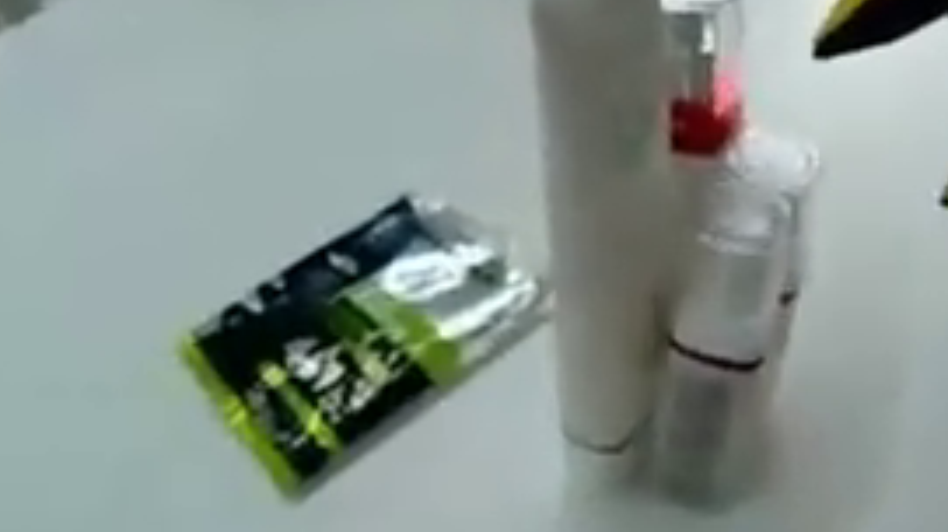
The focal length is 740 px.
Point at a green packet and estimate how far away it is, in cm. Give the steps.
Location: (355, 330)
Endpoints: (229, 425), (496, 238)
Span in the image = √((496 - 229)² + (425 - 238)²) = 326 px
Physical span ≈ 15.6 cm
Distance from the camera = focal length · physical span / span in the image = 740 · 15.6 / 326 = 35.4 cm
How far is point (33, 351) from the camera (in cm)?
37.4
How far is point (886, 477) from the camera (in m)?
0.230
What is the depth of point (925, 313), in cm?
27.8
